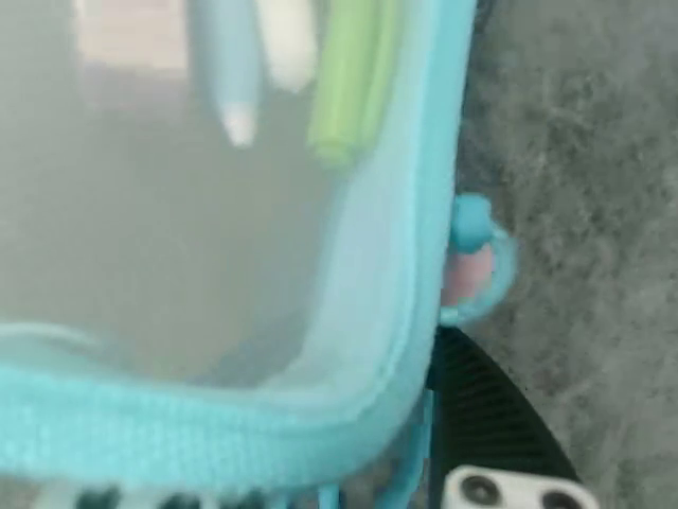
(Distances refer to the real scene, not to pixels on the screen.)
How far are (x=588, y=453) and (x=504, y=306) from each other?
5.9 cm

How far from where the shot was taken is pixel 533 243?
0.155 m

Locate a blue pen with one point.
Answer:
(228, 74)

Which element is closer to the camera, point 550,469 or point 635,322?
point 550,469

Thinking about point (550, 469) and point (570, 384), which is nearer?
point (550, 469)

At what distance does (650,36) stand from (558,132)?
4.7cm

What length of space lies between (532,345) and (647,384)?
0.152 ft

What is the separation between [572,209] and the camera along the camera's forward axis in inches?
6.19

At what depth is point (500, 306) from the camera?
15.4cm

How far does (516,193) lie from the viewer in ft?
0.504

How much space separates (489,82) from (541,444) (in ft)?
0.353

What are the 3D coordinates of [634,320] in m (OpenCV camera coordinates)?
(0.097, 0.022, 0.163)

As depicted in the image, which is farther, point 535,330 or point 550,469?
point 535,330

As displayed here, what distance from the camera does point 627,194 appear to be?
161 millimetres

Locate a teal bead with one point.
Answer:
[469,222]

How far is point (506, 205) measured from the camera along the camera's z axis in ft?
0.503

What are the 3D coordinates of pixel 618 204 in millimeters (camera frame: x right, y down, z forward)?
(90, -17, 160)

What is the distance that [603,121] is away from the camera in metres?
0.158

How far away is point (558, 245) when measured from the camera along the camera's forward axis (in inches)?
6.18

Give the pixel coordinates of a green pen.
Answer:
(354, 74)
